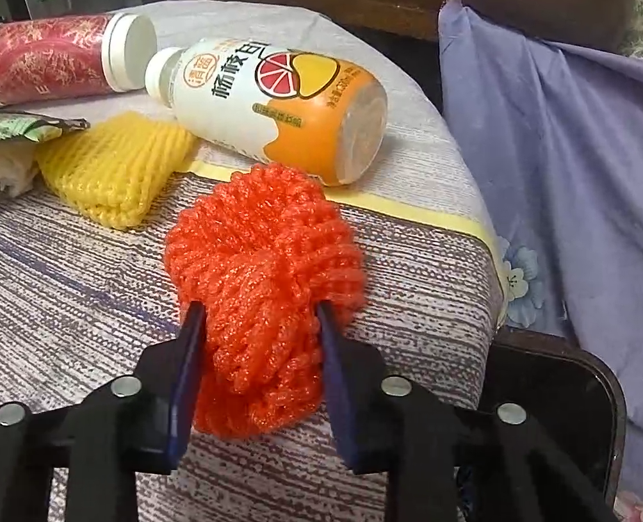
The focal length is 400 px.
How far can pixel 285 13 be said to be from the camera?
14.04 inches

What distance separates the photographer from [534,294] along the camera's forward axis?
464 millimetres

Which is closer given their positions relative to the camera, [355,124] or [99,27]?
[355,124]

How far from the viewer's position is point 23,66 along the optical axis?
0.215 m

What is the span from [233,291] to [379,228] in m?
0.087

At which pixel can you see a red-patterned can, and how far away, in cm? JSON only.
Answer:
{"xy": [48, 59], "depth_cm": 21.5}

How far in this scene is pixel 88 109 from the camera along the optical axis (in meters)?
0.250

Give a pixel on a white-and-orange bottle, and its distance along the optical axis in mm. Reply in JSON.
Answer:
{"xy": [279, 107], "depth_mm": 156}

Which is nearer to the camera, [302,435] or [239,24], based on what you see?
[302,435]

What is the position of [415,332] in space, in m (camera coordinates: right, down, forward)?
(0.036, 0.027, 0.145)

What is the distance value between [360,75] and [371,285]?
0.293 feet

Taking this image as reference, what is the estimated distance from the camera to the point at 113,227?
176mm

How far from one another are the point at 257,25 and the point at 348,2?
5.89 inches

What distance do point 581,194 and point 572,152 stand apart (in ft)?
0.147

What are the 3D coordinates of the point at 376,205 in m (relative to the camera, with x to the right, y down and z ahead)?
(0.026, -0.026, 0.186)

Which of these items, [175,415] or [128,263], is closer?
[175,415]

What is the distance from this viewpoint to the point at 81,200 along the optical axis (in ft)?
0.544

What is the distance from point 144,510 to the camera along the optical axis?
0.101 metres

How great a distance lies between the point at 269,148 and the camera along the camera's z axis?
0.169 meters

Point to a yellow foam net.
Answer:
[119,164]

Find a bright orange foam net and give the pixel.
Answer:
(260, 286)
